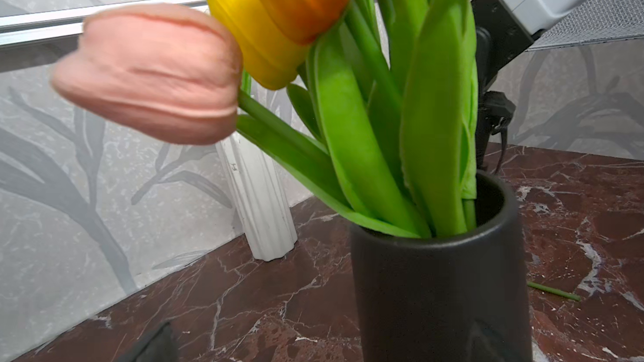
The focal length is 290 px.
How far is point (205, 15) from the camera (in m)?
0.082
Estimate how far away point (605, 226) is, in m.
0.384
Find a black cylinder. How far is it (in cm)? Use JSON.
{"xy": [429, 285], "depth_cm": 10.5}
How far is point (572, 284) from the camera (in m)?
0.321
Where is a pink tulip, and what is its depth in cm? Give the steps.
Position in the image: (151, 71)
Edges: (133, 128), (179, 5)
Apparent size = √((179 − 133)² + (128 − 5)²) = 131 px
Real size ≈ 3.3 cm
Distance from the camera = focal length × real size ÷ apparent size = 290 × 3.3 ÷ 131 = 7.3 cm
